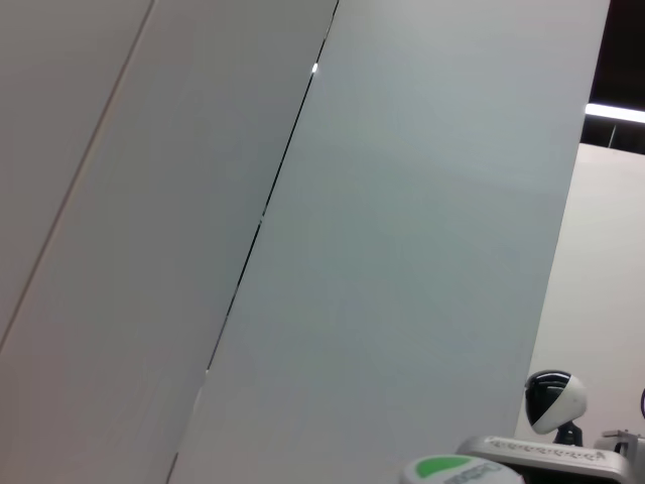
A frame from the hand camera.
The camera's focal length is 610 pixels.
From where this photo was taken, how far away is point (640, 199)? 2.622 m
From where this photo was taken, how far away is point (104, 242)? 0.535 m
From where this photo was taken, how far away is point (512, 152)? 0.837 m
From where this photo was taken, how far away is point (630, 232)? 2.575 m
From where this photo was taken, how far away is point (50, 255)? 0.475 m
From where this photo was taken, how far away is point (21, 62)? 0.400 m
